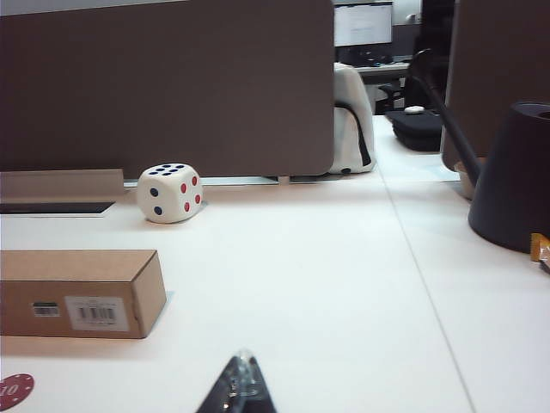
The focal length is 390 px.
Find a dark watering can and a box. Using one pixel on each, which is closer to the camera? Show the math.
Dark watering can: pixel (509, 168), depth ≈ 49.6 cm
Box: pixel (80, 293), depth ≈ 38.0 cm
Comparison: 38.0 < 49.6
Answer: box
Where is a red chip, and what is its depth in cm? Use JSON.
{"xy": [15, 391], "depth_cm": 33.5}
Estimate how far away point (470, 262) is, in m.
0.485
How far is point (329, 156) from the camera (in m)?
0.752
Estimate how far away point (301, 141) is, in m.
0.744
